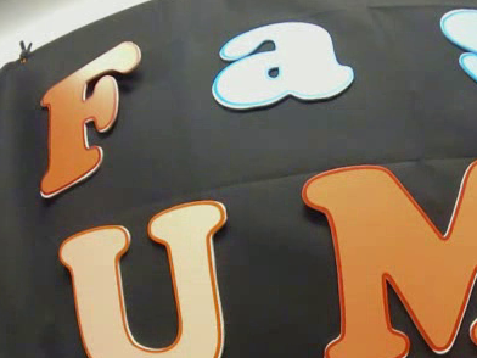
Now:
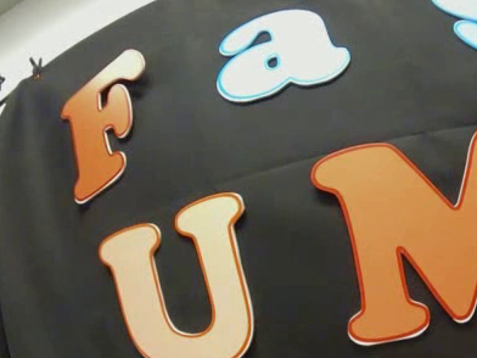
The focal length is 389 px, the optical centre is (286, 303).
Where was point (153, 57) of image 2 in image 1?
[150, 53]
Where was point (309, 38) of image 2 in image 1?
[314, 53]
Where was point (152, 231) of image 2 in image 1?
[121, 235]
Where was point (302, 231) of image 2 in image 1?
[285, 249]
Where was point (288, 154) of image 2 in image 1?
[279, 167]
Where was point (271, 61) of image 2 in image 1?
[272, 71]
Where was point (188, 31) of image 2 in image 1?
[189, 31]
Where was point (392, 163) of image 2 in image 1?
[386, 188]
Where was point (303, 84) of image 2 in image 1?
[302, 98]
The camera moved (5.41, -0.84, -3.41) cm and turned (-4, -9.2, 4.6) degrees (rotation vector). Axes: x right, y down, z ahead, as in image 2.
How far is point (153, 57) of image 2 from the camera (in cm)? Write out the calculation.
Match in image 1: (150, 53)
Lens distortion: too large to triangulate
Depth by eye ≈ 67.1 cm
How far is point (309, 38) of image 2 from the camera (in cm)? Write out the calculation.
Match in image 1: (314, 53)
Lens distortion: too large to triangulate
Depth by eye ≈ 54.5 cm
